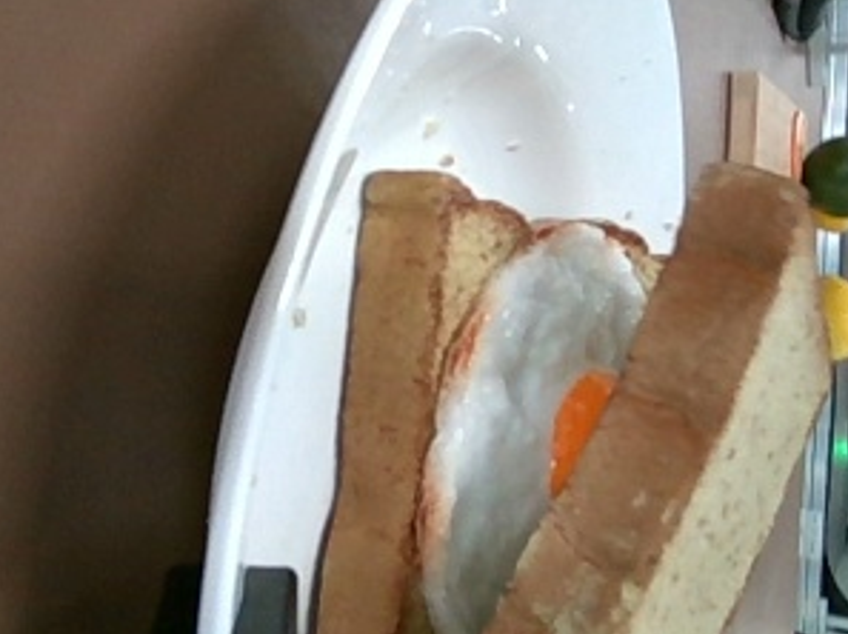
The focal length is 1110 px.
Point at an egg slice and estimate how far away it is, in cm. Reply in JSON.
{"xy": [538, 349], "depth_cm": 19.6}
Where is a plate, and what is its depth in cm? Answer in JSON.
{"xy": [512, 58], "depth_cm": 22.8}
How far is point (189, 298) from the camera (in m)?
0.175
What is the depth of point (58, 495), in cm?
15.0
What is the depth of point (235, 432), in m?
0.127
